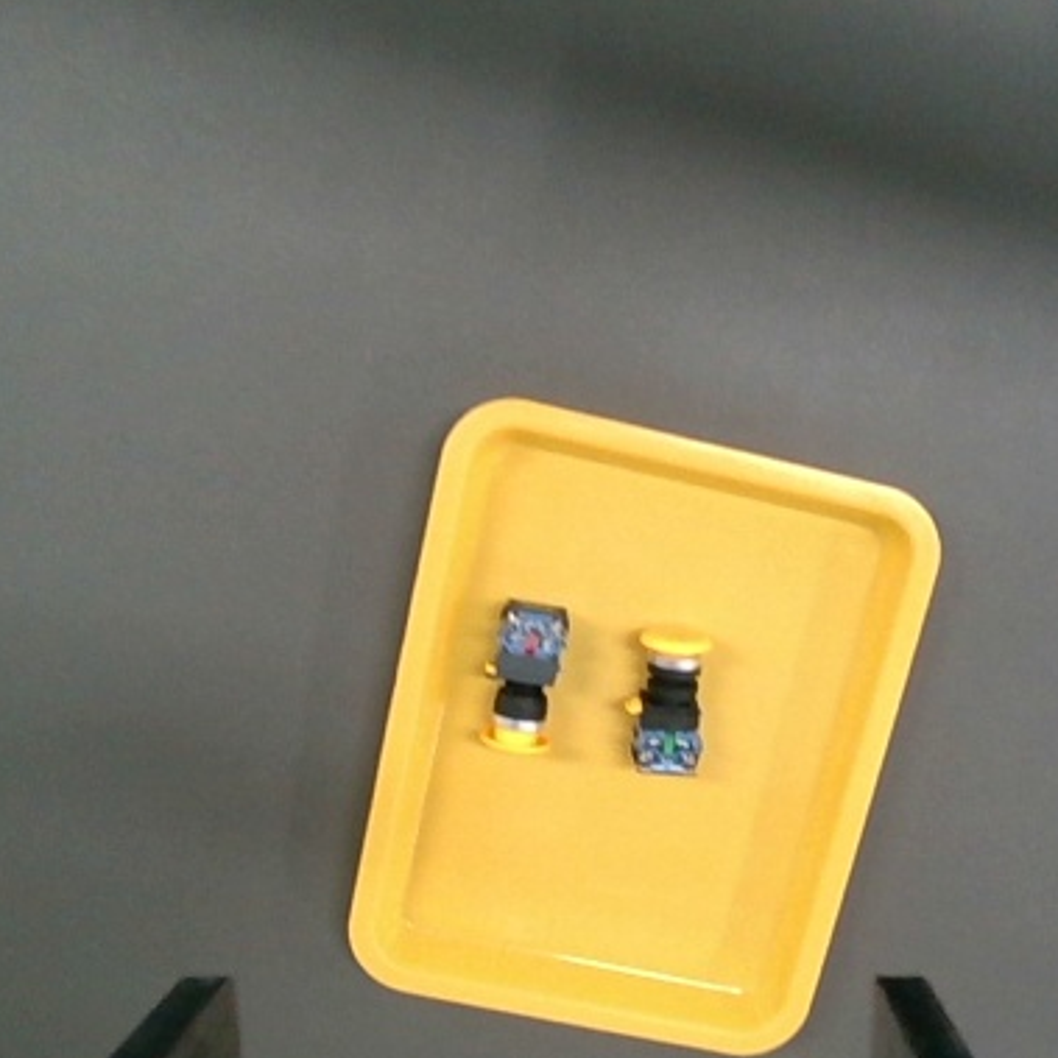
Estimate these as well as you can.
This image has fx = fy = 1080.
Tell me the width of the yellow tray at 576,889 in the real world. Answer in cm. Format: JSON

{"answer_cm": 26.2}

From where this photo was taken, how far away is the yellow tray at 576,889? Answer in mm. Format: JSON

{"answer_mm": 626}

